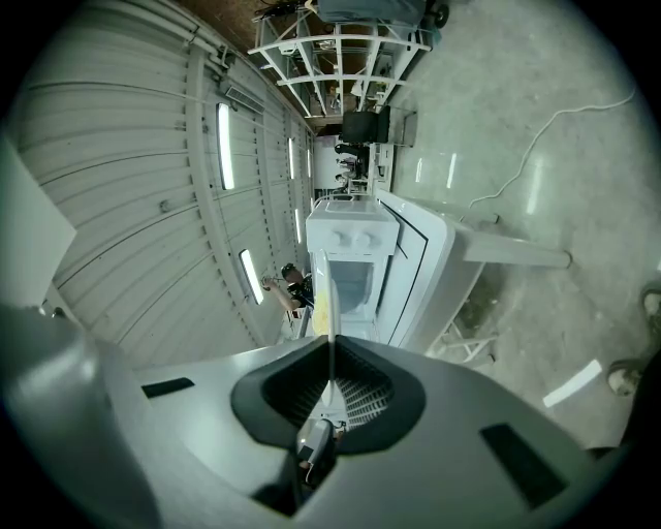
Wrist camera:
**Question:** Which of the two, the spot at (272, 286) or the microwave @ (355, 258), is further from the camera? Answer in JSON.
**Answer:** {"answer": "spot at (272, 286)"}

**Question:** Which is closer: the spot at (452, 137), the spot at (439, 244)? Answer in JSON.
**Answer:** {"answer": "spot at (439, 244)"}

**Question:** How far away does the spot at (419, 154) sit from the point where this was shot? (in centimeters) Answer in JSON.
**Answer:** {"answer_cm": 152.4}

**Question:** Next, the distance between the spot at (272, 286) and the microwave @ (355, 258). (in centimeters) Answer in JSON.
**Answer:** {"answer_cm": 107.3}

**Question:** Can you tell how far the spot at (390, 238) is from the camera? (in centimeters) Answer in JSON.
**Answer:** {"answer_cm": 38.3}

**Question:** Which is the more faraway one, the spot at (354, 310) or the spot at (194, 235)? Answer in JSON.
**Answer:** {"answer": "spot at (194, 235)"}

